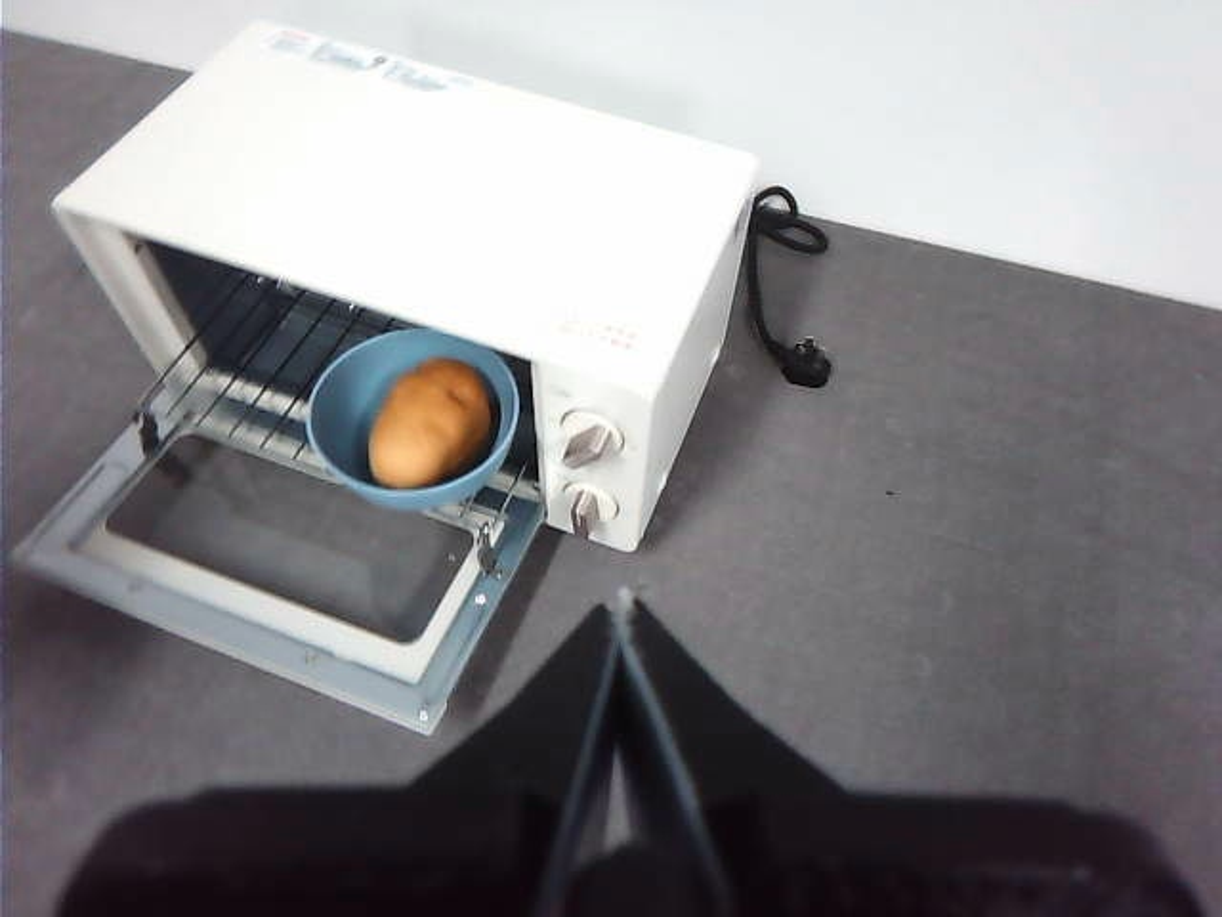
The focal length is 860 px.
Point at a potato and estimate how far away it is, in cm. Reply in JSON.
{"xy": [430, 423], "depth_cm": 48.1}
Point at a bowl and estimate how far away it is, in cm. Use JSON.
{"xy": [342, 411], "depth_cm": 51.2}
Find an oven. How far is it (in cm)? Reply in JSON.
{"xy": [438, 191], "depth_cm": 50.2}
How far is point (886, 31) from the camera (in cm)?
66.3
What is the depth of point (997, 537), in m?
0.63
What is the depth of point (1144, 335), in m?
0.75
